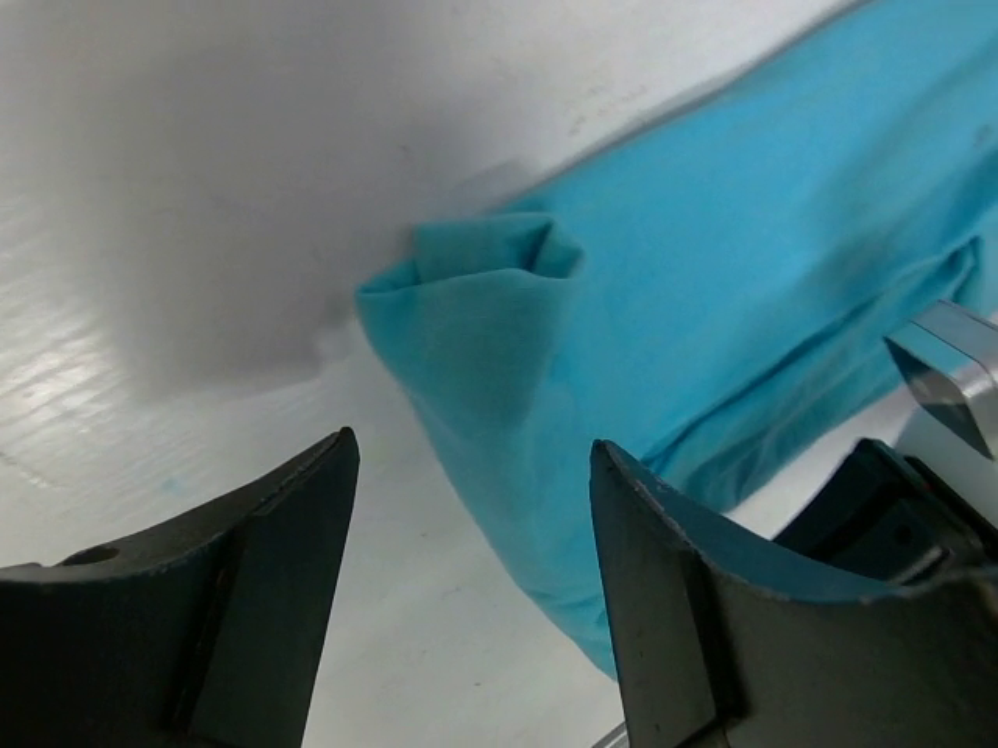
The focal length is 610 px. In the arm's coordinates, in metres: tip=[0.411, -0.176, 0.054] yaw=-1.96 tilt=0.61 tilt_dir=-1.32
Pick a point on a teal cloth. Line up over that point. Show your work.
Teal cloth: at (688, 299)
Where the gripper would land: (438, 409)
Error right in the image ≈ 0.105 m
Error up in the image ≈ 0.004 m
Image right, in the arm's axes = (cos(yaw), sin(yaw)) = (cos(-1.96), sin(-1.96)) = (-0.379, -0.925)
Image up, in the arm's axes = (-sin(yaw), cos(yaw)) = (0.925, -0.379)
Move = error right × image right + error up × image up = 0.105 × (-0.379, -0.925) + 0.004 × (0.925, -0.379) = (-0.036, -0.099) m
New position = tip + move = (0.411, -0.176) + (-0.036, -0.099) = (0.375, -0.275) m
Length of the move = √((-0.036)² + (-0.099)²) = 0.105 m
Already lined up (within 0.02 m)? 0.105 ≥ 0.02, so no
